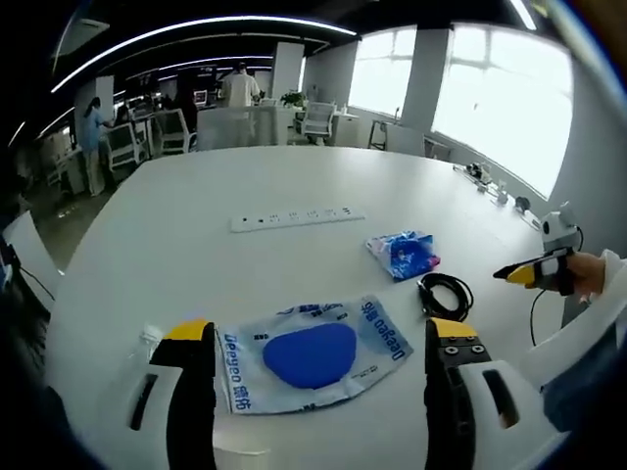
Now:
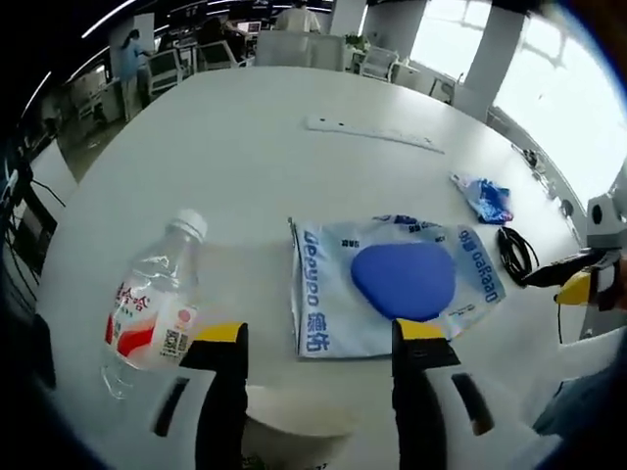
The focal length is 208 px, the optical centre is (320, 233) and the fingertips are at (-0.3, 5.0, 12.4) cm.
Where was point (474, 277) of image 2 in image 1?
[378, 342]
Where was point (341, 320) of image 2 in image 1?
[258, 390]
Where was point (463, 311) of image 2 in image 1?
[366, 373]
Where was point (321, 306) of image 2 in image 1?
[243, 382]
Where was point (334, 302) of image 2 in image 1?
[252, 378]
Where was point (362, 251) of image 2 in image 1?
[271, 340]
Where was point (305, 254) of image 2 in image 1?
[226, 349]
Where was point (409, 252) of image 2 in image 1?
[312, 334]
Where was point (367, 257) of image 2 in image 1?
[275, 345]
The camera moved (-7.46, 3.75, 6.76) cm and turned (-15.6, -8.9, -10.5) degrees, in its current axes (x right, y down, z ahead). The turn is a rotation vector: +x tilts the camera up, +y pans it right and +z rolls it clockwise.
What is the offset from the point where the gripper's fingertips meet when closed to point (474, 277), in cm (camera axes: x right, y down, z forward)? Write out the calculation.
In image 1: (378, 342)
Lens distortion: too large to triangulate
Estimated depth ≈ 17.0 cm
Right of the camera ≈ 16.2 cm
Down from the camera ≈ 4.7 cm
From the fingertips = (right, down, depth) - fingertips = (16.2, 4.7, 17.0) - (-0.3, 5.0, 12.4) = (16.5, -0.3, 4.6) cm
Between the fingers? no
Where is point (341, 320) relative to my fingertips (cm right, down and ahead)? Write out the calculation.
In image 1: (258, 390)
Lens distortion: too large to triangulate
Estimated depth ≈ 13.9 cm
Right of the camera ≈ 1.5 cm
Down from the camera ≈ 6.3 cm
From the fingertips = (right, down, depth) - fingertips = (1.5, 6.3, 13.9) - (-0.3, 5.0, 12.4) = (1.8, 1.3, 1.5) cm
Between the fingers? maybe
